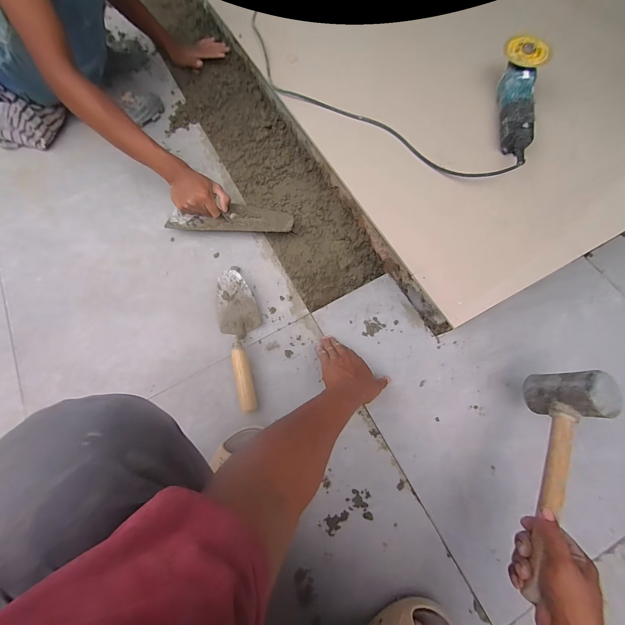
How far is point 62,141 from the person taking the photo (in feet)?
2.659

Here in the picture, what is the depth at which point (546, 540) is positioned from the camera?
1.148 feet

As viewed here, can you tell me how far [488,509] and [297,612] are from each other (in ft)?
1.161

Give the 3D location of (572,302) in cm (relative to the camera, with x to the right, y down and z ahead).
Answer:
(54.0, -2.1, 60.0)

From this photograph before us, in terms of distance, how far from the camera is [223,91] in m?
0.839

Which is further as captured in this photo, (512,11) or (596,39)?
(512,11)

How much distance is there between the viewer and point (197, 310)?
629 mm

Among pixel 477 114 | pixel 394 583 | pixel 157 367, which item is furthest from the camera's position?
pixel 477 114

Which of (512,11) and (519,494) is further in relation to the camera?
(512,11)

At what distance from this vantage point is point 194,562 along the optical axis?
0.152m

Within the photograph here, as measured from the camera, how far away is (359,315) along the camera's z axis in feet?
2.034

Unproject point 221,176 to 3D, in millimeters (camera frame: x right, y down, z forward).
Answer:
(-238, -354, 756)

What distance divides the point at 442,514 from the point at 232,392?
437 mm

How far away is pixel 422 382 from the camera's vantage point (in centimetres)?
57.2

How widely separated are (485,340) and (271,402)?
1.481 ft

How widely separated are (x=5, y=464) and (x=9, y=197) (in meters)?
0.936

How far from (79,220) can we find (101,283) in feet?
0.709

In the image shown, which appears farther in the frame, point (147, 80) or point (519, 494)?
point (147, 80)

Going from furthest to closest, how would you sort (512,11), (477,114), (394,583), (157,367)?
(512,11)
(477,114)
(157,367)
(394,583)

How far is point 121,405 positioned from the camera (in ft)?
0.701

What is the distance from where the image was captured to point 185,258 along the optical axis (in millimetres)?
678

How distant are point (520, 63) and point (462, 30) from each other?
11.49 inches

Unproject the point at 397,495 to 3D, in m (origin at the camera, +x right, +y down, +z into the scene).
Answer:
(0.149, 0.322, 0.510)
